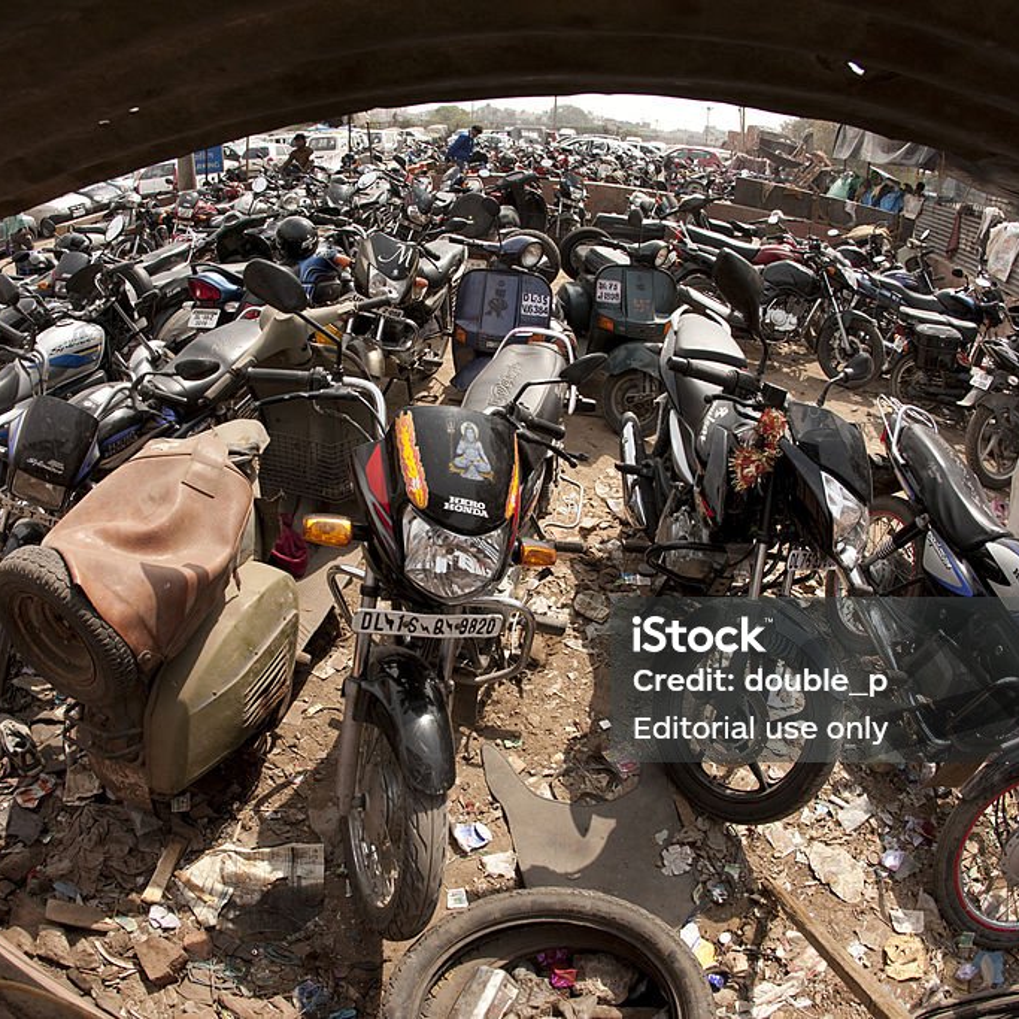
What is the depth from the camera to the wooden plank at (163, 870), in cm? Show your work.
Opposite edges: (179, 837), (148, 904)
True span across the line of sight ≈ 25.9 cm
Span in pixels = √((179 − 148)² + (904 − 837)²) = 74 px
Focal length ≈ 830 px
Depth = focal length × true span / span in pixels = 830 × 25.9 / 74 = 290.5 cm
